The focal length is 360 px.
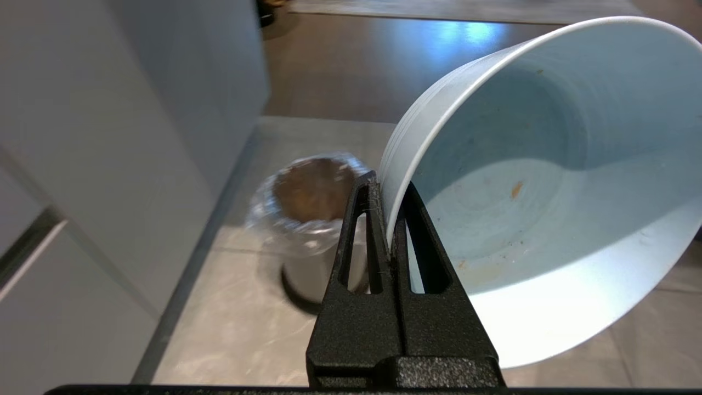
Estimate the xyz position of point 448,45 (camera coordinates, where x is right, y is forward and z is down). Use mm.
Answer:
(467, 1708, -755)

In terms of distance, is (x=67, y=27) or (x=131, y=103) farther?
(x=131, y=103)

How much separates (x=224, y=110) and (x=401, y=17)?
55.10 inches

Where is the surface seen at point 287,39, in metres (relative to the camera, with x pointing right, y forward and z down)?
(-0.313, 1.749, -0.802)

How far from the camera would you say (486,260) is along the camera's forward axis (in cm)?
21.1

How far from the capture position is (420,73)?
1.528 meters

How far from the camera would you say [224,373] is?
0.735 m

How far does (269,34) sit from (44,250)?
1.622 metres

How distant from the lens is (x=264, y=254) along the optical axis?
937mm

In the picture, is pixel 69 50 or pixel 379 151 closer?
pixel 69 50

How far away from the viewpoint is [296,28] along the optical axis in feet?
5.987

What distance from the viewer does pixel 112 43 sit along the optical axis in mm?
523

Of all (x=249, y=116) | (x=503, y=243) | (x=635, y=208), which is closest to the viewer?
(x=635, y=208)

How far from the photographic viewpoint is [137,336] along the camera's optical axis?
640mm

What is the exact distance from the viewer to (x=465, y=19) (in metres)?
1.917

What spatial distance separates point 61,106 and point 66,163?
2.87 inches

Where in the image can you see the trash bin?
(310, 220)

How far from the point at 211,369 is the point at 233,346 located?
5.9cm
